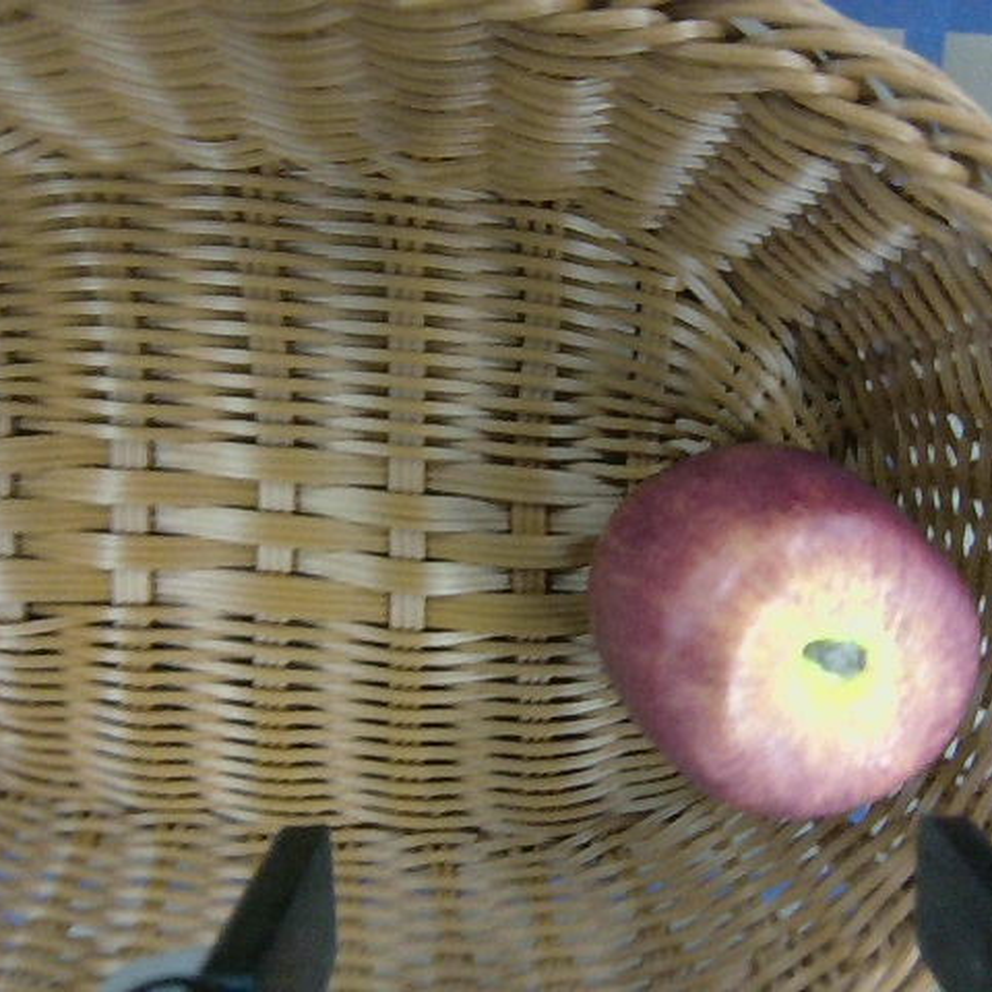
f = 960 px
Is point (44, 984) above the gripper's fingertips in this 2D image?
No.
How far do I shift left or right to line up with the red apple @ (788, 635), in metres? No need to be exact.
Probably 0.03 metres to the right.
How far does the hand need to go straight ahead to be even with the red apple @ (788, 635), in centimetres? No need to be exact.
2 centimetres more.
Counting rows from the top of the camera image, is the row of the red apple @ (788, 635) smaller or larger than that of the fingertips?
The row number is smaller for the red apple @ (788, 635).
